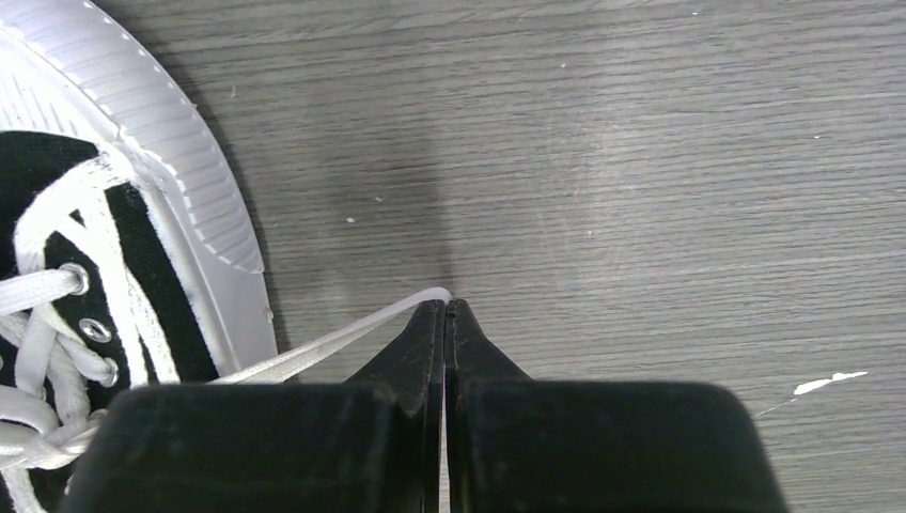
Measured left/right from the fingertips, the shoe at (150, 267) sits 7.7 cm left.
